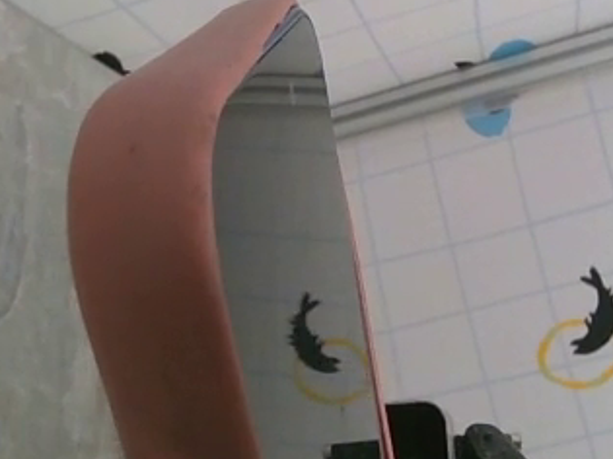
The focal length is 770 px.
How far is point (x=397, y=216) from where the picture was taken? Answer: 0.808 meters.
How far is point (x=592, y=61) from where the picture was taken? Answer: 0.745 meters.
How far is point (x=174, y=39) from where the picture was taken? Answer: 0.613 meters.
How far is point (x=353, y=86) from where the picture was taken? Answer: 0.776 meters.
